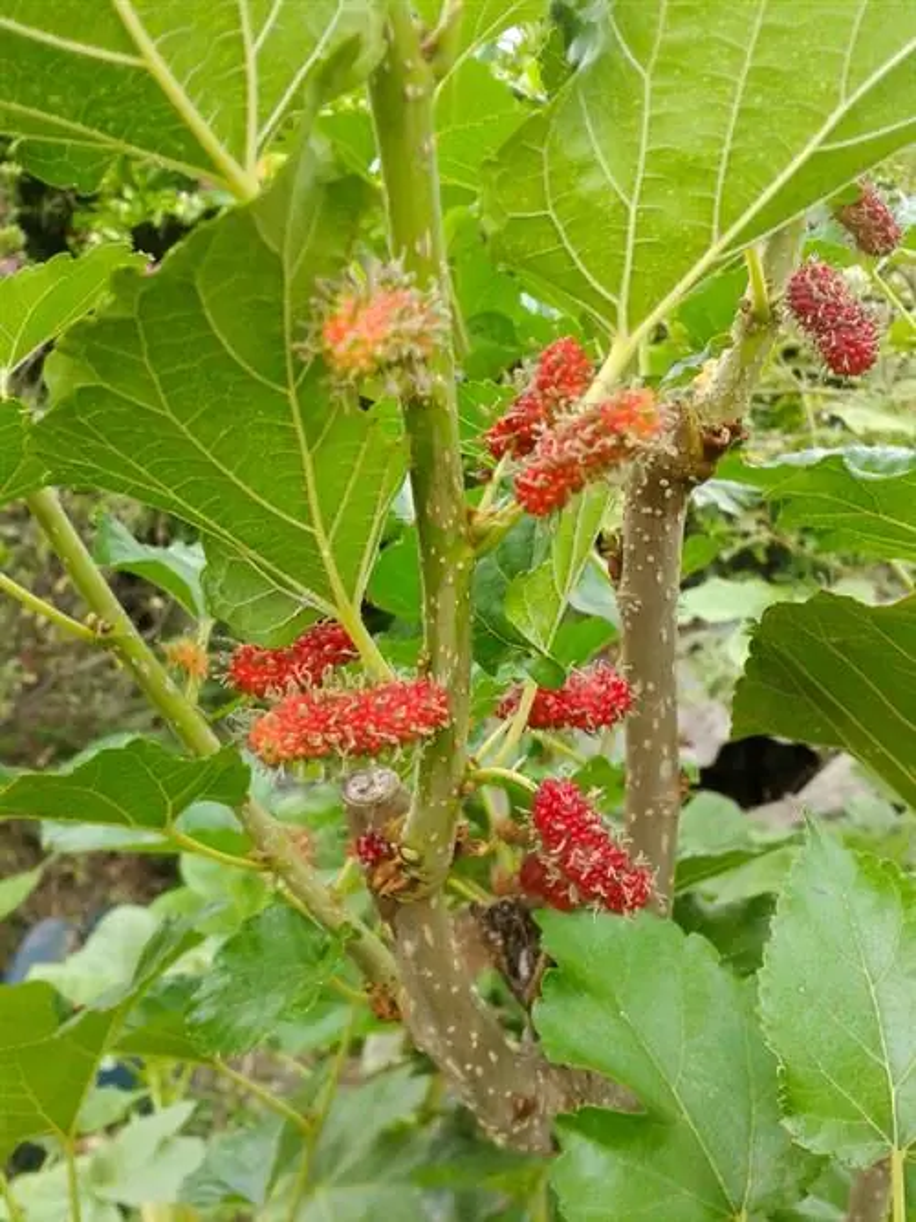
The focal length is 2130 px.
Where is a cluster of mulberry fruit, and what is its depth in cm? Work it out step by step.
Position in the image: (350, 720)
Opposite edges: (250, 739), (447, 704)
Size in the image = sqrt((447 - 250)^2 + (739 - 704)^2) = 200 px
Real size: about 2.9 cm
Distance from the camera = focal length * real size / size in the image = 2130 * 2.9 / 200 = 30.9 cm
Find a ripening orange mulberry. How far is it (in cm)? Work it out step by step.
Position in the image: (585, 449)
Opposite edges: (517, 499), (654, 398)
Size in the image = sqrt((654 - 517)^2 + (499 - 398)^2) = 170 px
Real size: about 2.3 cm
Distance from the camera = focal length * real size / size in the image = 2130 * 2.3 / 170 = 28.8 cm
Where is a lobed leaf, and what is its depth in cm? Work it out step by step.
Position in the image: (237, 411)
Opposite edges: (211, 224), (273, 642)
Size in the image = sqrt((273 - 211)^2 + (642 - 224)^2) = 423 px
Real size: about 6.0 cm
Distance from the camera = focal length * real size / size in the image = 2130 * 6.0 / 423 = 30.2 cm
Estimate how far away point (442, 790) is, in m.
0.334
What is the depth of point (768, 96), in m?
0.304
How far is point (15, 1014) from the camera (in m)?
0.447
